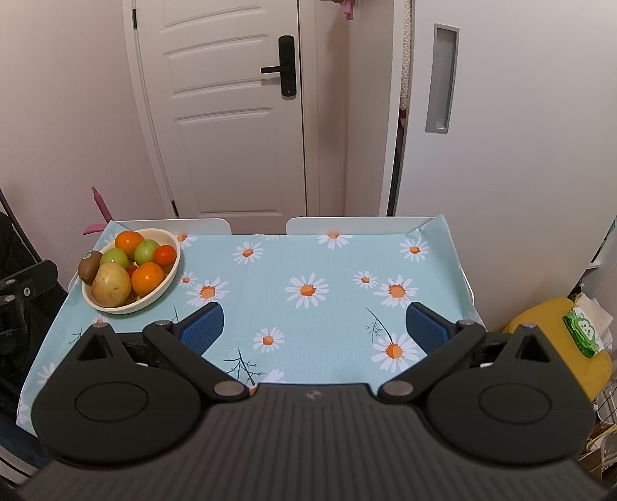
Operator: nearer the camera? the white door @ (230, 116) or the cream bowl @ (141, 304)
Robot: cream bowl
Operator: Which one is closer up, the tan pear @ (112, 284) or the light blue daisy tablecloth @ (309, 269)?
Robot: tan pear
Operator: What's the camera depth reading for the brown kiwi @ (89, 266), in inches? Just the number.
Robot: 14.6
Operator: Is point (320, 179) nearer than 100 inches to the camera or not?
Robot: yes
